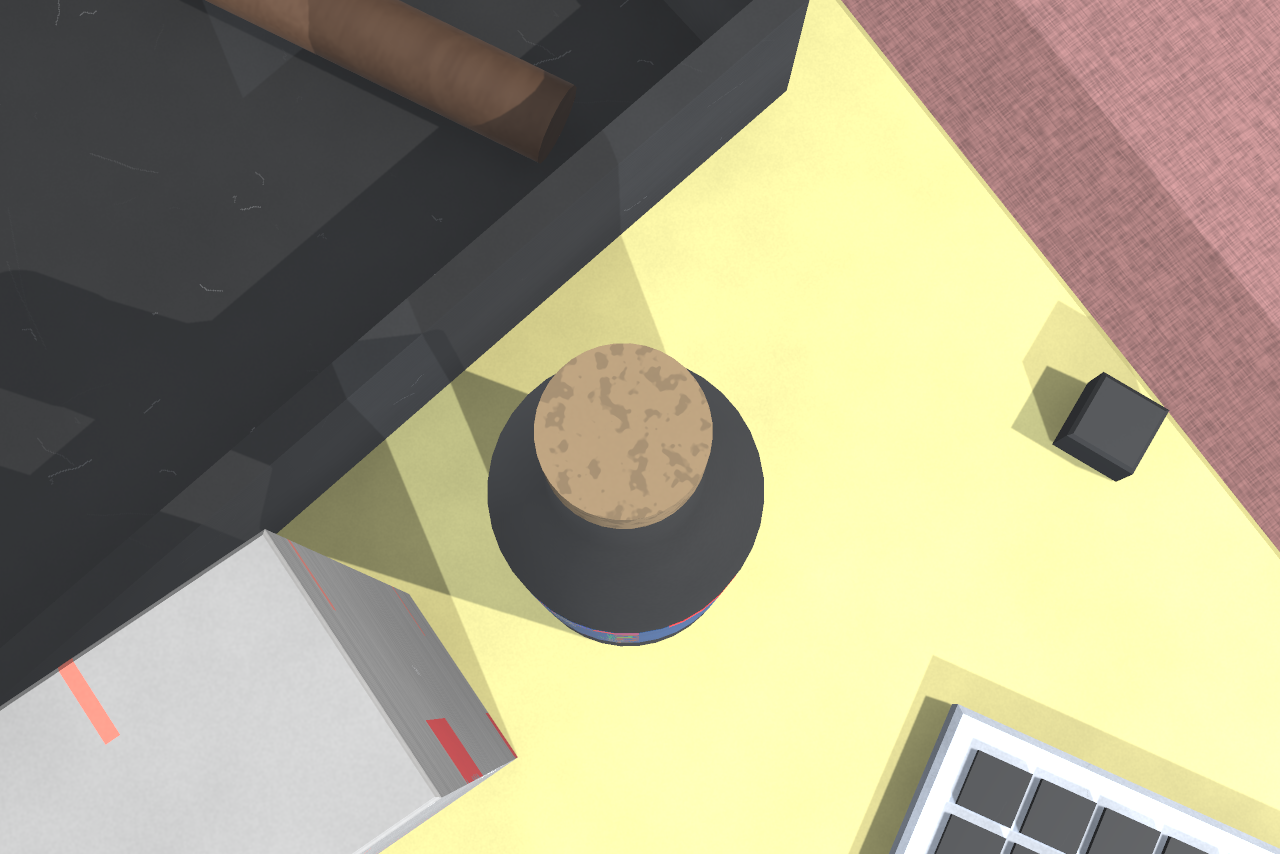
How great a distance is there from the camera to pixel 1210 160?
59.09 inches

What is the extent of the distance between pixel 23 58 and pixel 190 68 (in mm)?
50

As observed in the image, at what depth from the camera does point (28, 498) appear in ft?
1.783

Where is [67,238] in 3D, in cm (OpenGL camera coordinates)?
(-16.8, 5.5, -55.4)

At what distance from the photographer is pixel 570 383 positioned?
0.317 metres

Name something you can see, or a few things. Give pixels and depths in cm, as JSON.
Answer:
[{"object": "bottle", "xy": [625, 494], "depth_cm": 31.5}]

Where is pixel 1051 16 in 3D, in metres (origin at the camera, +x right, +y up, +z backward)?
(0.331, 0.330, -1.517)

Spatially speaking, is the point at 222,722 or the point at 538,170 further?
the point at 538,170

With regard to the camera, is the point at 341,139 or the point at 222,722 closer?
the point at 222,722

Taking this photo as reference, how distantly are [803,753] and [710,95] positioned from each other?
0.612 feet

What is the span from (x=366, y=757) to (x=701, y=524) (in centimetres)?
8.6

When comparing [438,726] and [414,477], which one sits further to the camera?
[414,477]

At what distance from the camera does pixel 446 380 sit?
0.545 metres

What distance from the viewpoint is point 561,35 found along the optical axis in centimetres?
56.3

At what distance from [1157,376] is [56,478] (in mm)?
1095

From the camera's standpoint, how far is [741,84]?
0.513 metres

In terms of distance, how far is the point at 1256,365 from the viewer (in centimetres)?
147.8

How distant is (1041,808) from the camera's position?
518mm
